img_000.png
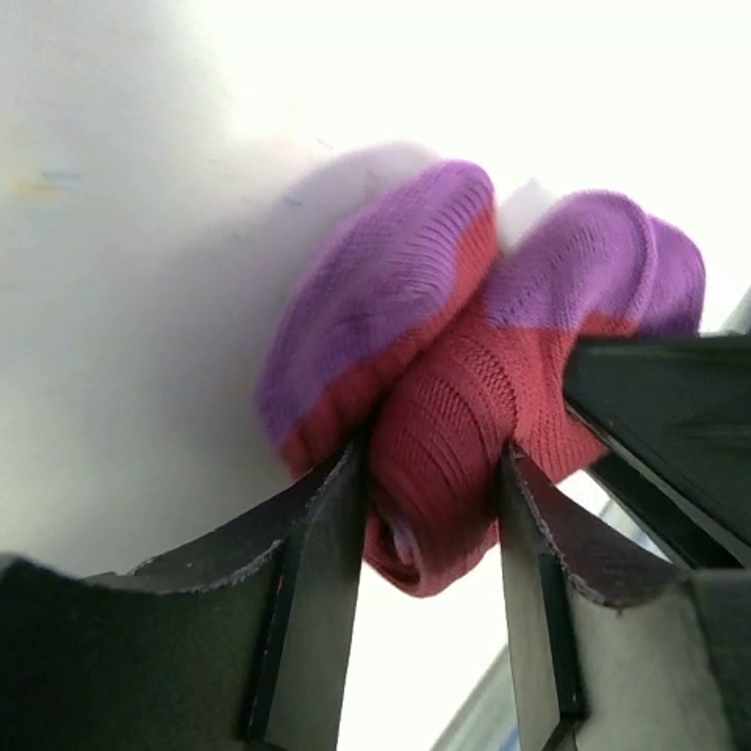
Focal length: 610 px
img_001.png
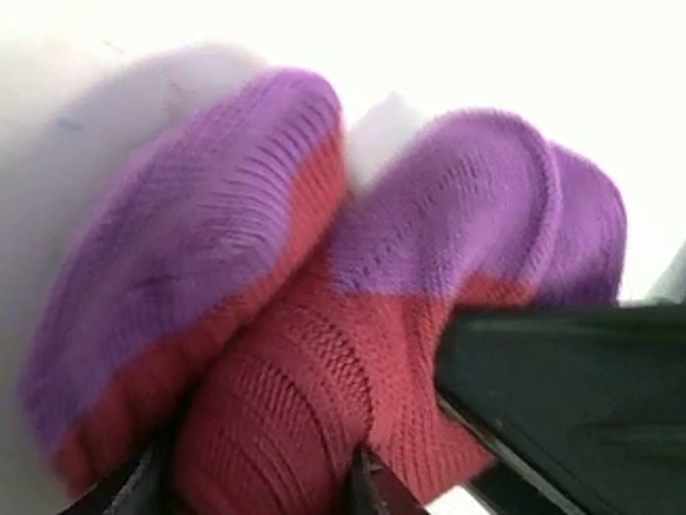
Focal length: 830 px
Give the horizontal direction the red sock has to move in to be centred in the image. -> Left.
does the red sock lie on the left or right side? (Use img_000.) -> Right.
